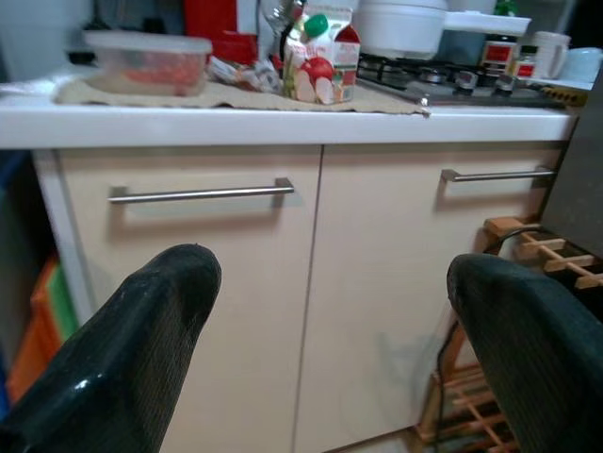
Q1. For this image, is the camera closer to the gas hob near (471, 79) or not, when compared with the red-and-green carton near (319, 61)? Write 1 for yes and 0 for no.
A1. 0

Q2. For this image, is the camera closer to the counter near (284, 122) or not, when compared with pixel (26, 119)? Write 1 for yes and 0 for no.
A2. 0

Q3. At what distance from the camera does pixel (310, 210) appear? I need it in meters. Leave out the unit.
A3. 0.488

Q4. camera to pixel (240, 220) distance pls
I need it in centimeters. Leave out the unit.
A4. 45.7

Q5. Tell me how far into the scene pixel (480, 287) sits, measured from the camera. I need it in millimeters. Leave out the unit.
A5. 87

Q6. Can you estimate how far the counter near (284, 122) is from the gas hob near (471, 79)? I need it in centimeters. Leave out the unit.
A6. 33.3

